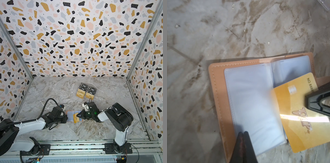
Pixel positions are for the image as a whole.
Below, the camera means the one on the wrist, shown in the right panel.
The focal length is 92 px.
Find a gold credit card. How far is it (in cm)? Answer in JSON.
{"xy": [297, 107], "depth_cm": 11.3}
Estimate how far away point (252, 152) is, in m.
0.07
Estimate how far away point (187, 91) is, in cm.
8.3
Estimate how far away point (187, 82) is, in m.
0.08
